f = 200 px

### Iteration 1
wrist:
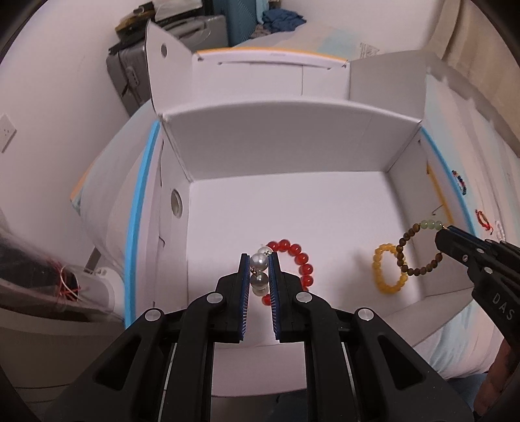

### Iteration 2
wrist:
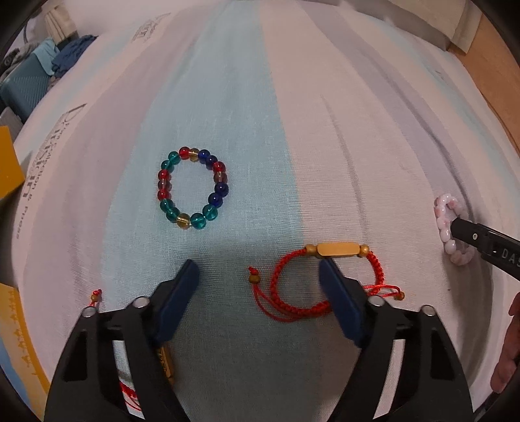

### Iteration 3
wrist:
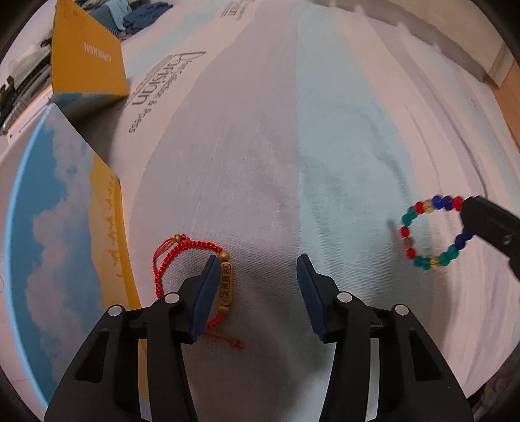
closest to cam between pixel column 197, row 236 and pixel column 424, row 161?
pixel column 197, row 236
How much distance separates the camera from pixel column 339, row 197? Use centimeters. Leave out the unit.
16.0
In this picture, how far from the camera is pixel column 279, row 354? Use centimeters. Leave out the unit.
11.9
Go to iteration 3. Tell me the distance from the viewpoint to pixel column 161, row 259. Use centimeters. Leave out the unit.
14.3
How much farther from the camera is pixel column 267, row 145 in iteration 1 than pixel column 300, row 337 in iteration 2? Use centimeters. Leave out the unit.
13.6
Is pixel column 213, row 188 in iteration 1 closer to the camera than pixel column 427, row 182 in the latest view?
no
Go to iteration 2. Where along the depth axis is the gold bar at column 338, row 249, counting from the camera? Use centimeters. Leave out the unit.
11.1
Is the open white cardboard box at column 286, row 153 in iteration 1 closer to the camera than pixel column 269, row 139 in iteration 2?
no
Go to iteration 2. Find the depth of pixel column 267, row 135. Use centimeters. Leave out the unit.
15.8
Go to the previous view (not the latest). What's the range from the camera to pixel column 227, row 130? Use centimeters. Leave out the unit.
16.0
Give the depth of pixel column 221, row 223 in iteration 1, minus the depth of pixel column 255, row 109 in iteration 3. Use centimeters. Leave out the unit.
4.3
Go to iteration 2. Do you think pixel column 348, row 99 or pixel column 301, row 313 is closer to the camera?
pixel column 301, row 313
